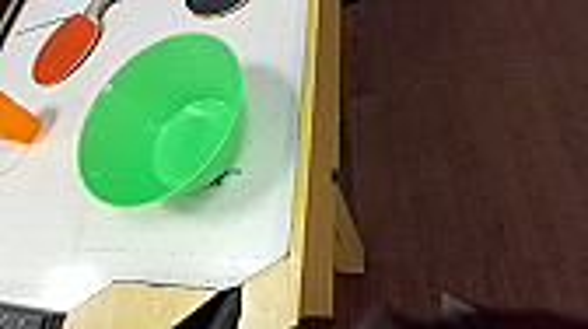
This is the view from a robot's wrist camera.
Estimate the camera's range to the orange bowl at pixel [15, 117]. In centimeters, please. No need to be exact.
49 centimeters
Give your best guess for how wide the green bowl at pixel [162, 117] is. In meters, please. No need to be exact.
0.18 meters
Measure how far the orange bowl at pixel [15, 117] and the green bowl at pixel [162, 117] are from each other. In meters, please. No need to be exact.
0.27 meters
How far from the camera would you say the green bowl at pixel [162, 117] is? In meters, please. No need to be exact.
0.42 meters
